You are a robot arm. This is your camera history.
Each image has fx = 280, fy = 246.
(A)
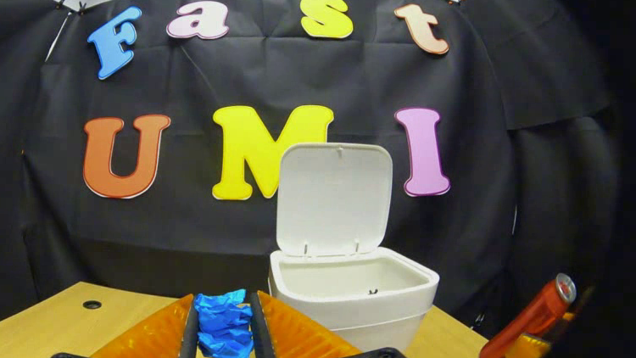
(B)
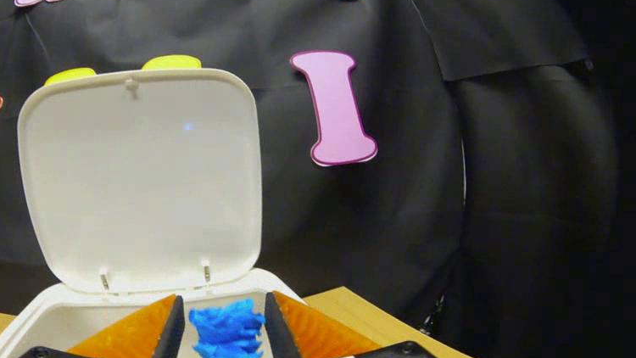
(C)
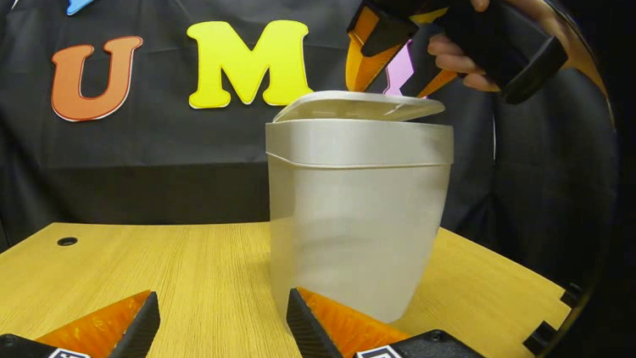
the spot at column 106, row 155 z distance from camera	519mm
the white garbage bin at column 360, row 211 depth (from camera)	240mm
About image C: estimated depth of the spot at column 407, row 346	81mm
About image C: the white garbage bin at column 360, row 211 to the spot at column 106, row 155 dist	629mm
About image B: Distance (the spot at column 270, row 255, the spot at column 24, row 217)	554mm
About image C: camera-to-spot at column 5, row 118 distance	342mm
